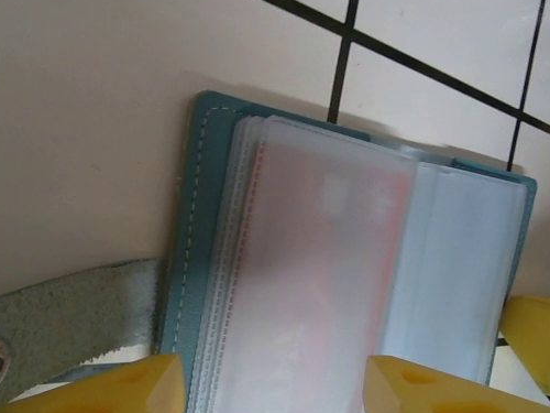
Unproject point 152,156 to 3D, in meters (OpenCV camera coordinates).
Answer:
(-0.029, -0.012, 0.103)

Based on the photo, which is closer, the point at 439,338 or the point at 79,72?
the point at 79,72

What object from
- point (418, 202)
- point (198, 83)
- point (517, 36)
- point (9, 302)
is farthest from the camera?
point (517, 36)

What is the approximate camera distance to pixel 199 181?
0.340ft

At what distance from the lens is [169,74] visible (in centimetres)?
10.3

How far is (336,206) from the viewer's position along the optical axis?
0.12 metres

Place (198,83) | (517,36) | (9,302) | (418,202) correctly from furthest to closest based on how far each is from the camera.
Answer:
(517,36), (418,202), (198,83), (9,302)

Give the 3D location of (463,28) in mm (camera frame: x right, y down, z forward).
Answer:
(68, -64, 158)

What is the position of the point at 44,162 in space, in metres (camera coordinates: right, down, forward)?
(-0.049, -0.009, 0.090)

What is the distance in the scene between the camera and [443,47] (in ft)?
0.50

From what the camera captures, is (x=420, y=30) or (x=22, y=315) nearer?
(x=22, y=315)

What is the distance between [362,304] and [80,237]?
0.09m

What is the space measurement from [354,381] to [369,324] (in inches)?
0.75

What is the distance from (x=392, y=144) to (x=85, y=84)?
9.4 cm

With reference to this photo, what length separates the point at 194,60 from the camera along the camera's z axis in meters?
0.10

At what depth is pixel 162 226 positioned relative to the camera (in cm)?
10.6

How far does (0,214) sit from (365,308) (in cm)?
10.3

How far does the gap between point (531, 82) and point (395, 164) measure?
0.10 metres

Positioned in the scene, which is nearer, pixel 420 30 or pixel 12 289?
pixel 12 289

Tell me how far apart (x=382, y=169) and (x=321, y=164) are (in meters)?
0.02

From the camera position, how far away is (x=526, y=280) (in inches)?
8.09

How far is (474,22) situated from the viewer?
0.528ft

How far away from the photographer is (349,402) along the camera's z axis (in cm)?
13.8
